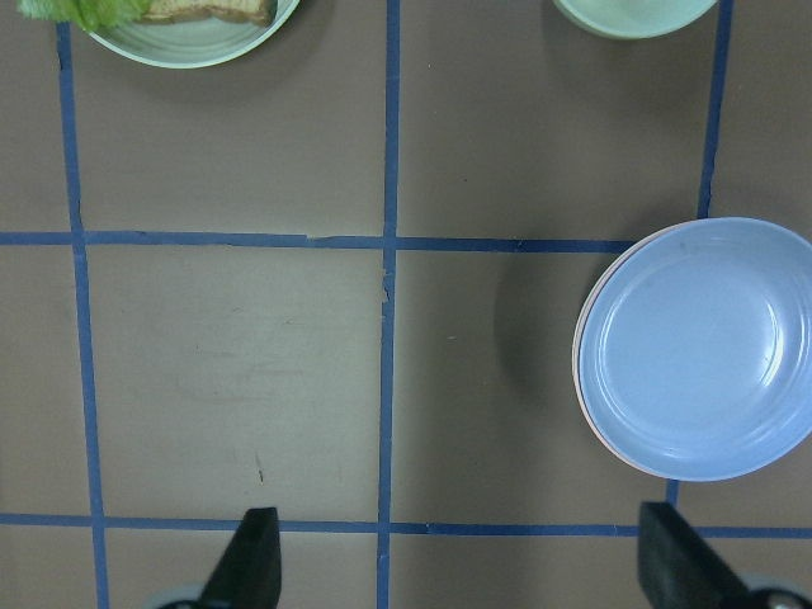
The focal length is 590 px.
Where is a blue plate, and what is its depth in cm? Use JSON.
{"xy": [692, 362], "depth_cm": 47.1}
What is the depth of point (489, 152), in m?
0.449
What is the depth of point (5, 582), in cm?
50.4
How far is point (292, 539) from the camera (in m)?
0.501
